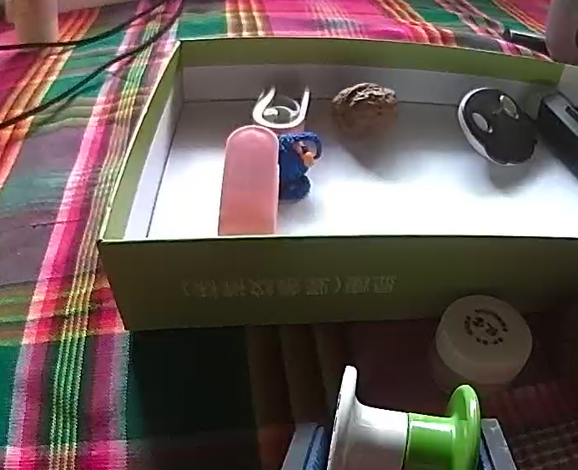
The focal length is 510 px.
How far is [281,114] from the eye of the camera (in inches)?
8.61

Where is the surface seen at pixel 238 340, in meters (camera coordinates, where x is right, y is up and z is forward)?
(-0.016, -0.031, 0.150)

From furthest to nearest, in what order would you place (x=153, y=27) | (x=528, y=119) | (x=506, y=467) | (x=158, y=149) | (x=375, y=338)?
(x=153, y=27)
(x=528, y=119)
(x=158, y=149)
(x=375, y=338)
(x=506, y=467)

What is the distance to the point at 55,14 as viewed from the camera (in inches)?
13.06

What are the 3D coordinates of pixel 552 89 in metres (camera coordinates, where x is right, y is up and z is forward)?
(0.140, 0.085, 0.250)

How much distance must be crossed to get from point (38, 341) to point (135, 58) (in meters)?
0.211

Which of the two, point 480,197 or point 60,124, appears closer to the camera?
point 480,197

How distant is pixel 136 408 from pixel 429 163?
6.13 inches

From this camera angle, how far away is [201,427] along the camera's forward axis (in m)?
0.129

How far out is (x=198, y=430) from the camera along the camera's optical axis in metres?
0.129

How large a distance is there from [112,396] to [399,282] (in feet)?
0.288

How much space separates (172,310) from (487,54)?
0.200m

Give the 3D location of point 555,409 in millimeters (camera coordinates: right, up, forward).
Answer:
(77, -51, 130)

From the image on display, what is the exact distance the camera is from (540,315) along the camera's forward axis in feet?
0.510

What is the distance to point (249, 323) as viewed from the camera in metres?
0.149

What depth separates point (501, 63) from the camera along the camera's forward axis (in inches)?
9.53

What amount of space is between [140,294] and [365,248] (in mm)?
63

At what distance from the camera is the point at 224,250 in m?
0.129

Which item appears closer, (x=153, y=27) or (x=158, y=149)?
(x=158, y=149)

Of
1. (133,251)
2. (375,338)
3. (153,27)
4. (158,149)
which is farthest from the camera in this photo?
(153,27)

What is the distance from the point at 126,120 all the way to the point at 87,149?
26mm

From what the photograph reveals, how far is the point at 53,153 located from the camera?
22.7 cm

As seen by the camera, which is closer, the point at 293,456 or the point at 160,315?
the point at 293,456
